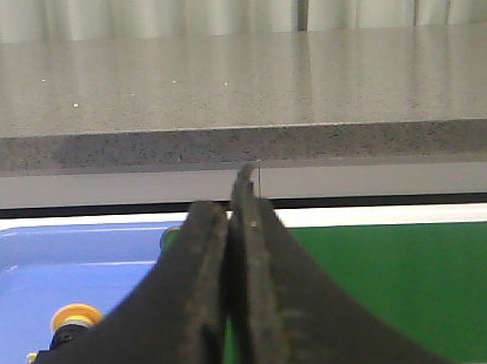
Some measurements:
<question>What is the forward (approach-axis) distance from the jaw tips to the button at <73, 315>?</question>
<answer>0.237 m</answer>
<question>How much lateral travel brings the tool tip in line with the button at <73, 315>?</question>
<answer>left by 0.106 m</answer>
